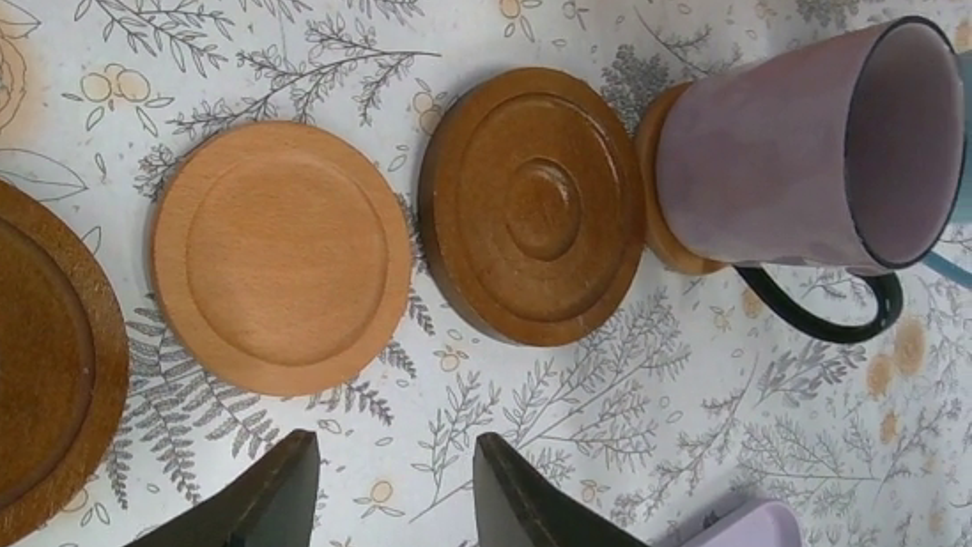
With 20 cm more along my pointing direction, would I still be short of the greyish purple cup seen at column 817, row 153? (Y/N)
N.
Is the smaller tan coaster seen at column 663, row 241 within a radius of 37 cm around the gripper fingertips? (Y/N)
Y.
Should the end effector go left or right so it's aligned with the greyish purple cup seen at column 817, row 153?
Right.
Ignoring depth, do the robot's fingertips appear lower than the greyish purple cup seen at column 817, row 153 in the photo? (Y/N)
Y.
